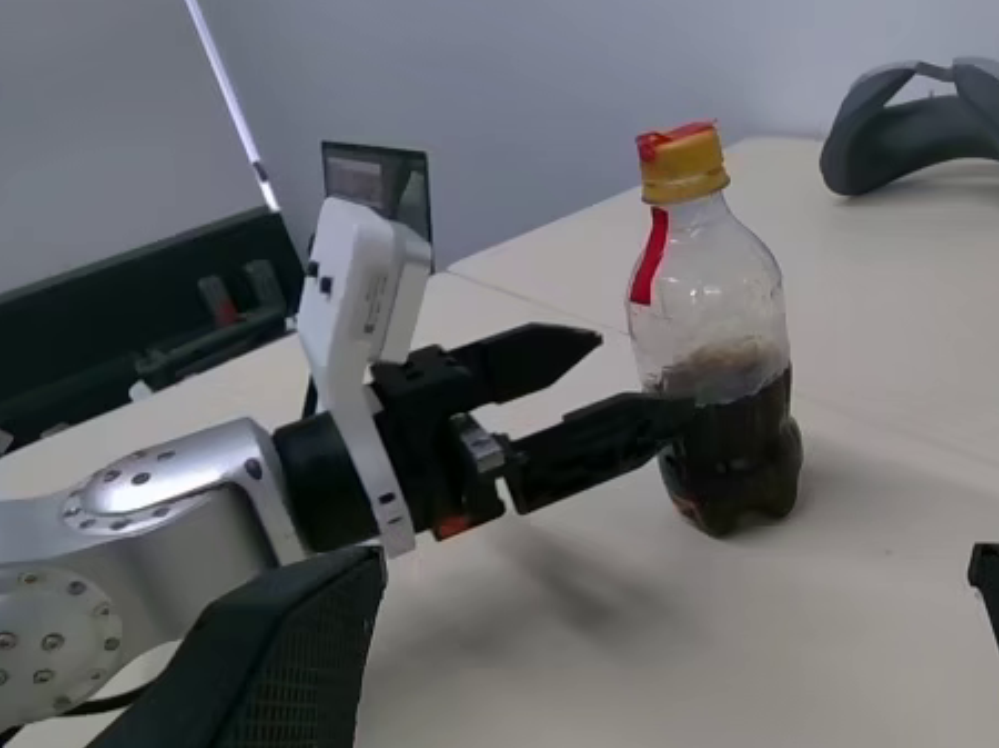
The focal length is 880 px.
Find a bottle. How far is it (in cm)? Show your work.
Position in the image: (707, 338)
Opposite edges: (683, 126), (734, 532)
Size in the image = √((734 - 683)² + (532 - 126)²) = 409 px
True size ≈ 15.7 cm
Distance = focal length × true size / size in the image = 880 × 15.7 / 409 = 33.8 cm
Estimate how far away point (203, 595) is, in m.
0.269
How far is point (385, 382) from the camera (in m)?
0.287
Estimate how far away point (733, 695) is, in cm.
29.4
